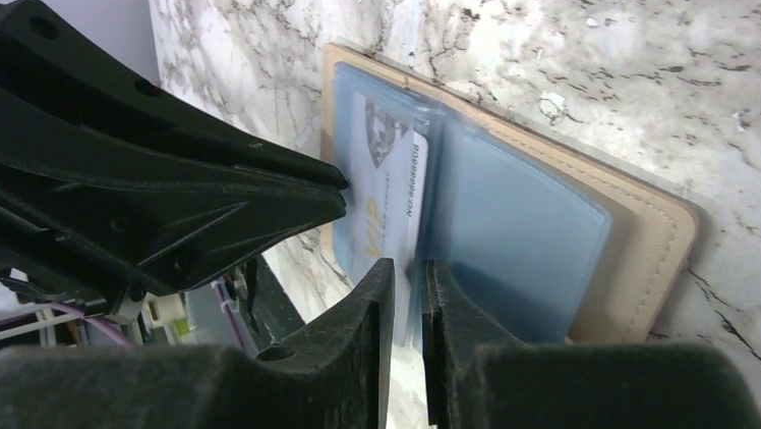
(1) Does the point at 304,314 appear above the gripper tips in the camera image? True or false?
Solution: False.
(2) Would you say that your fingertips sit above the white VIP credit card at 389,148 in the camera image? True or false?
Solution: False.
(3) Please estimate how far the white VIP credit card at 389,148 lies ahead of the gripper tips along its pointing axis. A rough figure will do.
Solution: ~0.04 metres.
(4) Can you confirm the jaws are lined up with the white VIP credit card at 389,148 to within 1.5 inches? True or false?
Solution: True.
